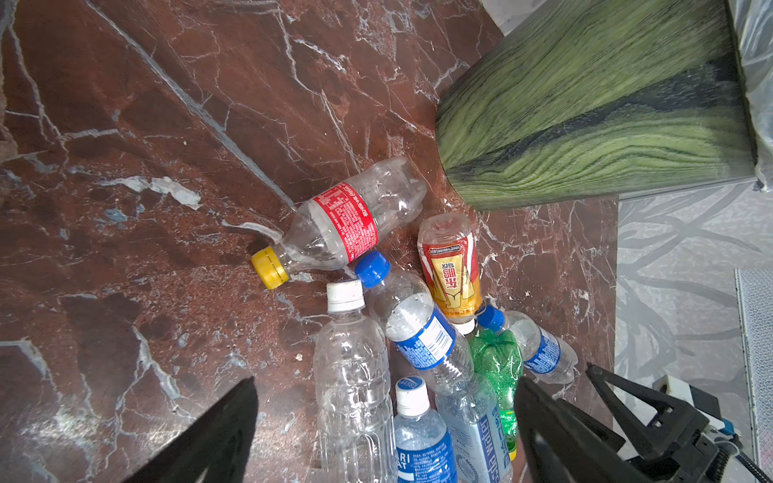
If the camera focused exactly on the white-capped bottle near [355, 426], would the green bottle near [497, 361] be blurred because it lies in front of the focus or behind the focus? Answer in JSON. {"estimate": "behind the focus"}
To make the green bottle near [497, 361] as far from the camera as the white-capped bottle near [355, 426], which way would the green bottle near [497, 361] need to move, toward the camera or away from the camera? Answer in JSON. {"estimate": "toward the camera"}
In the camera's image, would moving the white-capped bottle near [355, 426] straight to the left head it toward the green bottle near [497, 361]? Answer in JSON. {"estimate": "no"}
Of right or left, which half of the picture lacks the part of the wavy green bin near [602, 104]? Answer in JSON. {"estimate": "left"}
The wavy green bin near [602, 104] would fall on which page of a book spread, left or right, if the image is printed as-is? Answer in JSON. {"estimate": "right"}
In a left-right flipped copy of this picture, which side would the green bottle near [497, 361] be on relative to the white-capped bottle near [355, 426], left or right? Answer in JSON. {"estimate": "left"}
